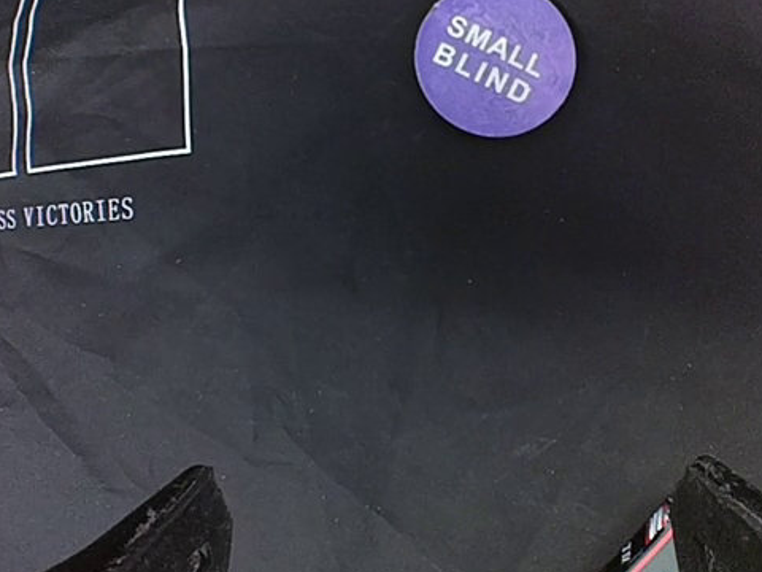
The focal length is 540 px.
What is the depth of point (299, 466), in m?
0.161
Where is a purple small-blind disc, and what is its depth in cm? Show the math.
Position in the image: (496, 46)
Edge pixels: (439, 2), (551, 114)
Size in the image = sqrt((551 - 439)**2 + (114 - 2)**2) = 158 px
Real size ~ 4.7 cm
Depth = focal length * real size / size in the image = 540 * 4.7 / 158 = 16.1 cm
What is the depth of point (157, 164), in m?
0.155
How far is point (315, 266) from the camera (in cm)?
15.8
